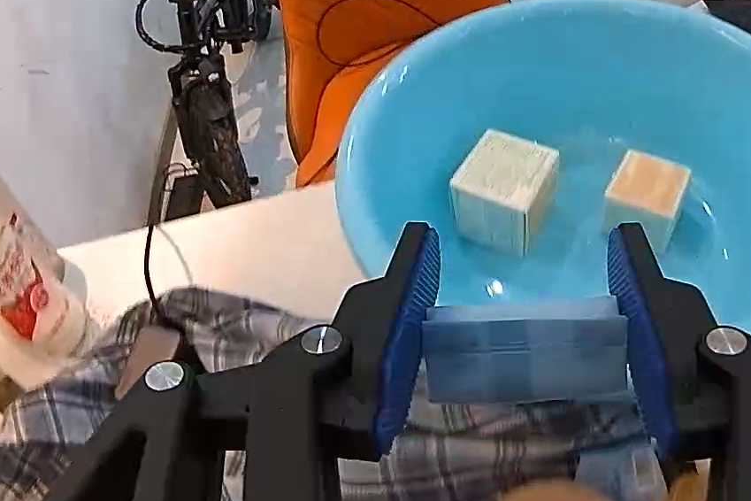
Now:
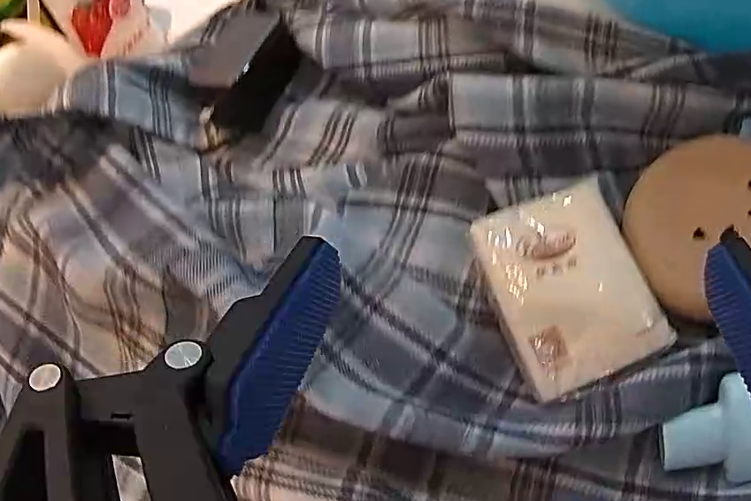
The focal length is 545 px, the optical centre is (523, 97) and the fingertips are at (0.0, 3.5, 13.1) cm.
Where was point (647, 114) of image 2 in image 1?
[495, 461]
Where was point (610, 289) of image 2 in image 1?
out of view
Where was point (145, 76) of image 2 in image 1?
[78, 393]
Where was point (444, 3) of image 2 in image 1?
[317, 341]
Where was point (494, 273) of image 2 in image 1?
out of view
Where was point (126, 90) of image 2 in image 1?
[67, 413]
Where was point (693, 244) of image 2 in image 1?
out of view
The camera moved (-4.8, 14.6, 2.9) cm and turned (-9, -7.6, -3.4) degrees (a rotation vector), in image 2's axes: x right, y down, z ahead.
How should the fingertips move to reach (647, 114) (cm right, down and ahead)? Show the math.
Match in image 1: (495, 461)
Lens distortion: too large to triangulate
Depth ≈ 24.2 cm
Right of the camera = (x - centre x) × depth / focal length = (647 - 523) × 24.2 / 545 = 5.5 cm
Down from the camera = (y - centre y) × depth / focal length = (114 - 97) × 24.2 / 545 = 0.8 cm
Offset = (right, down, depth) - fingertips = (5.5, 0.8, 24.2) - (0.0, 3.5, 13.1) = (5.5, -2.7, 11.1) cm
Is that point where the fingertips would close? no
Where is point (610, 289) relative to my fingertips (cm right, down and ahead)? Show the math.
Match in image 1: out of view, so can't triangulate
Depth ≈ 18.8 cm
Right of the camera ≈ 3.2 cm
Down from the camera ≈ 7.0 cm
Offset = (right, down, depth) - fingertips = (3.2, 7.0, 18.8) - (0.0, 3.5, 13.1) = (3.2, 3.5, 5.7) cm
Is that point where the fingertips would close? no
